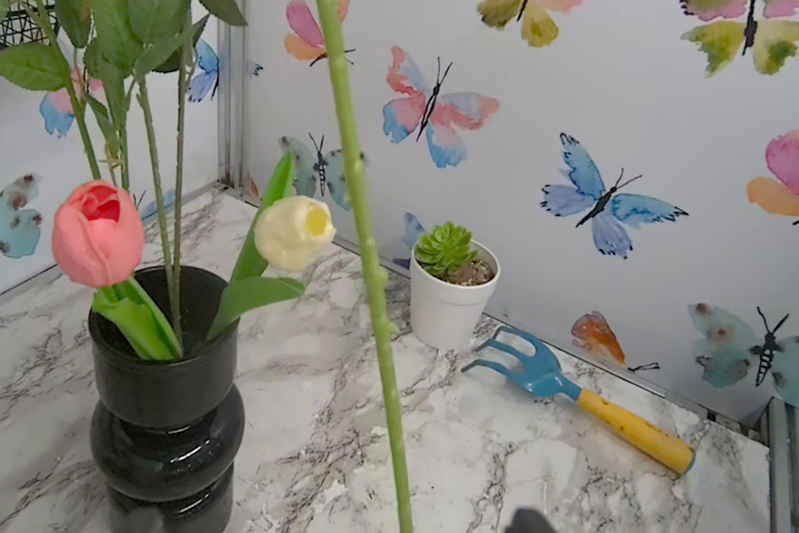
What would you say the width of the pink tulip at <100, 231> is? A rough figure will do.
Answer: 3cm.
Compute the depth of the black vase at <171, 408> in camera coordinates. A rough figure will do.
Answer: 35cm.
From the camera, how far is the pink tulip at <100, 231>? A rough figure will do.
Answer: 22cm.
